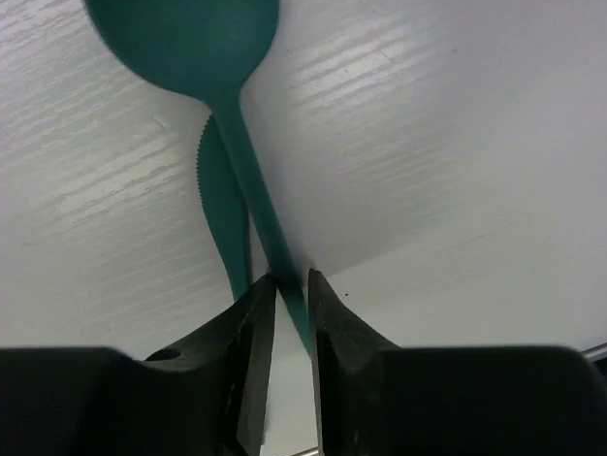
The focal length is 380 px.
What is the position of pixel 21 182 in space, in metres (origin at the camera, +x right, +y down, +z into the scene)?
(-0.084, -0.013, 0.113)

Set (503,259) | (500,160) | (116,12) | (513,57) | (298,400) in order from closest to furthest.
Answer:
(116,12) < (513,57) < (500,160) < (503,259) < (298,400)

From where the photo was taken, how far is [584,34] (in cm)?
11.5

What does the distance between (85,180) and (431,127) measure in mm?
110

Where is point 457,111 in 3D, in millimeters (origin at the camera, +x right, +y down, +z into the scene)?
(49, -38, 122)

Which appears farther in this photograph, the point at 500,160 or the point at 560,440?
the point at 500,160

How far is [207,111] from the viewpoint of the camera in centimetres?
11.0

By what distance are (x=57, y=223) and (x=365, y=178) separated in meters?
0.102

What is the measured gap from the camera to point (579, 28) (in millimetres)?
113

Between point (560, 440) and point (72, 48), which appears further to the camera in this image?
point (72, 48)

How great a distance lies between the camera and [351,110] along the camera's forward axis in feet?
0.383

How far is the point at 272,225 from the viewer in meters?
0.133

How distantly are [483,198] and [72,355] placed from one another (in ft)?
0.470

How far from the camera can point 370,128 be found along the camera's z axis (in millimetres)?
121

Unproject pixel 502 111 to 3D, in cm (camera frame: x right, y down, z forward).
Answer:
(6.5, -3.8, 12.5)

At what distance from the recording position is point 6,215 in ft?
0.389

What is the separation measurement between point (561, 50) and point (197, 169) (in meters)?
0.118

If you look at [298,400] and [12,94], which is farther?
[298,400]

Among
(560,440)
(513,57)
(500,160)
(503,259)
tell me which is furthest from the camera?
(503,259)

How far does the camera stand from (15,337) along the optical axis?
0.147m

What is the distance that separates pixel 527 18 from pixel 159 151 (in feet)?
0.374

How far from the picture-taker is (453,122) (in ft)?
0.408

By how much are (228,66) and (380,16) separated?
0.142ft
